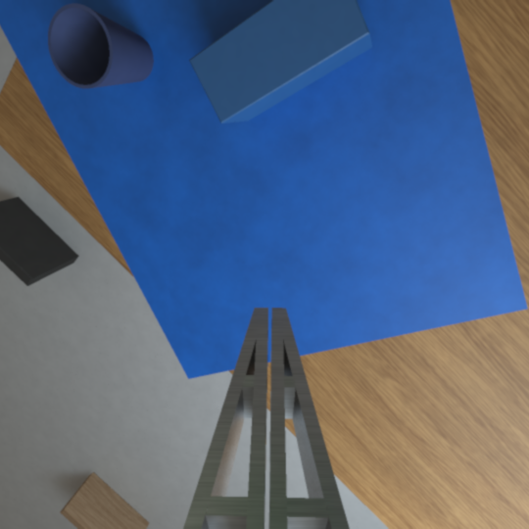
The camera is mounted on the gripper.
Question: Tell the distance of the fingers tips to the block. Round it.
Answer: Around 0.26m, I'd say.

Question: Measure how far the cup is from the gripper's fingertips. Round it.
Answer: Looks like 0.39m.

Question: Looking down from my wrist, is the spot at pixel x=125, y=42 off to my left?
Answer: yep

Question: Hey, is the spot at pixel x=121, y=42 within 0.1m of your fingertips right now?
Answer: nope

